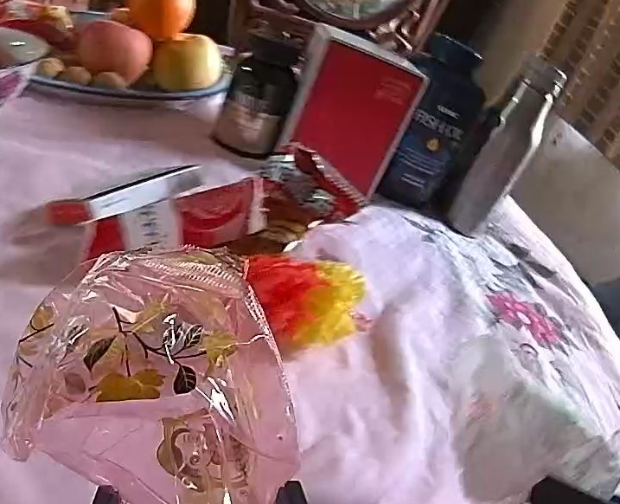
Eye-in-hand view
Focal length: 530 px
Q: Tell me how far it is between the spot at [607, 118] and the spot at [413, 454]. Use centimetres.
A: 143.0 centimetres
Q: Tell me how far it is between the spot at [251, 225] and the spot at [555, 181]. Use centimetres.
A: 142.3 centimetres
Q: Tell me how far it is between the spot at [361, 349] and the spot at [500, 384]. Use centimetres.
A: 15.3 centimetres
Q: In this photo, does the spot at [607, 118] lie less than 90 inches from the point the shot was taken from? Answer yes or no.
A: yes
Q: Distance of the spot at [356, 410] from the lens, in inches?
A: 11.4 inches
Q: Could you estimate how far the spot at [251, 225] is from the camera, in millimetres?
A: 335 millimetres
